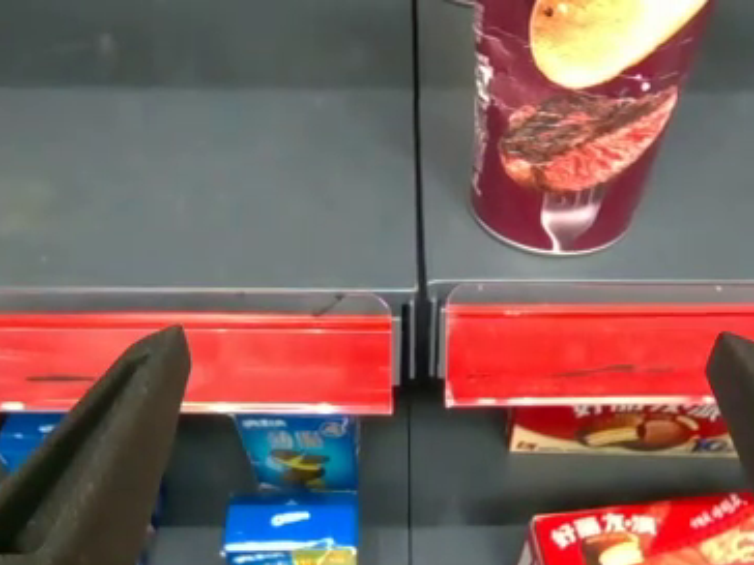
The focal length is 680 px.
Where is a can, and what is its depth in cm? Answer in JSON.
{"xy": [585, 61], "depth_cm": 19.4}
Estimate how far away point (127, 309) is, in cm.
24.3
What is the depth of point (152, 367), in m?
0.106
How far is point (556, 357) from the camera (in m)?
0.247
